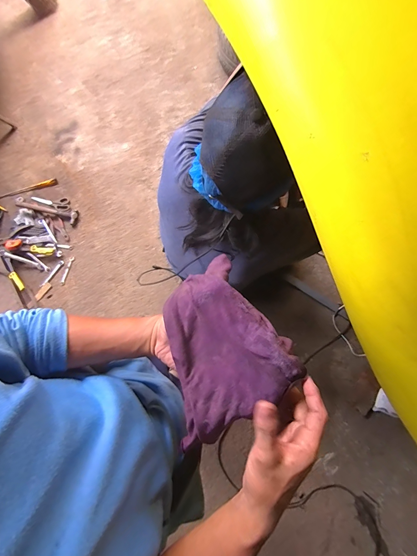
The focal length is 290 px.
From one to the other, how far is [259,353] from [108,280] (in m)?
1.225

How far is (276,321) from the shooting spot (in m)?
1.383

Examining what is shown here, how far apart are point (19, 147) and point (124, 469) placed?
1.920 meters

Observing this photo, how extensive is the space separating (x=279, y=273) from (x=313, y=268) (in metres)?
0.171

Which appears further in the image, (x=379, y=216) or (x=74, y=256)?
(x=74, y=256)

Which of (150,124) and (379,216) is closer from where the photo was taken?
(379,216)

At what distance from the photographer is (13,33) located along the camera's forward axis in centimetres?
186.0

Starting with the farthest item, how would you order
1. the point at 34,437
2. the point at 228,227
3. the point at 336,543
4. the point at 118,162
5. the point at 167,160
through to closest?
the point at 118,162
the point at 336,543
the point at 167,160
the point at 228,227
the point at 34,437

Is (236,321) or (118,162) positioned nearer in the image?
(236,321)

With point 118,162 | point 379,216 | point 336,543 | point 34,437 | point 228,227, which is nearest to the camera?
point 34,437

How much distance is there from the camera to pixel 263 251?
608 mm

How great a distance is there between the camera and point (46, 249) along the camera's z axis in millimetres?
1431

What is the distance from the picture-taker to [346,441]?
1.273 m

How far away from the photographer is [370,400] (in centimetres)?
130.5

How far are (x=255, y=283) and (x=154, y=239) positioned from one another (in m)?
0.564

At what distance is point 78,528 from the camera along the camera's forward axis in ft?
0.682

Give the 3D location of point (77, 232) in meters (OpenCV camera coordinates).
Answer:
(-0.687, -0.236, 1.466)

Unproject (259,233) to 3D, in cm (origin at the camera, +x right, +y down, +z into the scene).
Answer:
(10.7, -9.3, 60.1)

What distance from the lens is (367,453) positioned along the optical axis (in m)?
1.296

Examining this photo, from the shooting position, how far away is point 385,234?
309 millimetres

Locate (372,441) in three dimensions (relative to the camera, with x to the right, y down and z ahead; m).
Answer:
(0.727, 0.728, 1.304)

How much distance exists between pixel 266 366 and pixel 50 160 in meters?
1.746

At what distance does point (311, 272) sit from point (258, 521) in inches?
50.45
